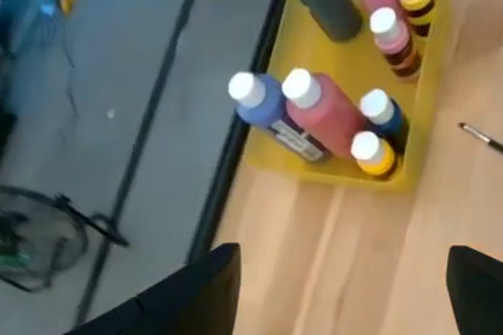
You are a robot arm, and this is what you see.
Prompt: Does pushing the gripper 50 cm ahead make its fingertips overshoot the white cap at <302, 89>?
Response: Yes.

Prompt: In this frame, does nudging the white cap at <302, 89> right put more distance between it and the gripper?
Response: No.

